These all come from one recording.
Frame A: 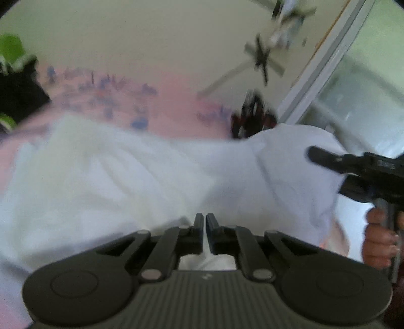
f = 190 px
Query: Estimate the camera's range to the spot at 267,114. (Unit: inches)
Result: 20.1 in
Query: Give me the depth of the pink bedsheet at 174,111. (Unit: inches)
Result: 16.9 in
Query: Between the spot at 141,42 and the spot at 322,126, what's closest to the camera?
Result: The spot at 141,42
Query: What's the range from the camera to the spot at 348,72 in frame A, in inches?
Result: 20.6 in
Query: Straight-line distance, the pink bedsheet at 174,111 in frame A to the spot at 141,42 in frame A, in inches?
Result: 8.1 in
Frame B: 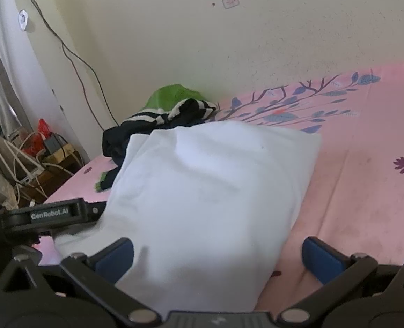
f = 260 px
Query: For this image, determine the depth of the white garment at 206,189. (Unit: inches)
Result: 5.8 in
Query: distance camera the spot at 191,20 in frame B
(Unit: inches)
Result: 20.4 in
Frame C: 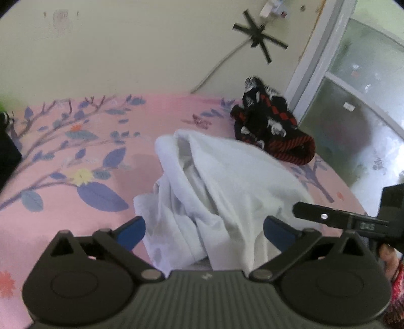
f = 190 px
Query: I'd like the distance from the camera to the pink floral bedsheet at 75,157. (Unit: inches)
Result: 9.2 in
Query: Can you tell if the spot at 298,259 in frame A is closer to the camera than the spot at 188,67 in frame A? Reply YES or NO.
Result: YES
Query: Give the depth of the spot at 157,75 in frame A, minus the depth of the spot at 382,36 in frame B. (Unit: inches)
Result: 4.8 in
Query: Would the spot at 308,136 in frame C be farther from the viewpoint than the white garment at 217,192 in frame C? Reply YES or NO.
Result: YES
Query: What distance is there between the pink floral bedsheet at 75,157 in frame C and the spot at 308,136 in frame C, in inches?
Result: 17.5 in
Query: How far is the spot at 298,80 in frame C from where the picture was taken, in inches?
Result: 23.2 in
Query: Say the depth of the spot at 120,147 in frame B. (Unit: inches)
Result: 16.7 in
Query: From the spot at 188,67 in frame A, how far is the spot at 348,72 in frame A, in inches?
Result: 25.5 in
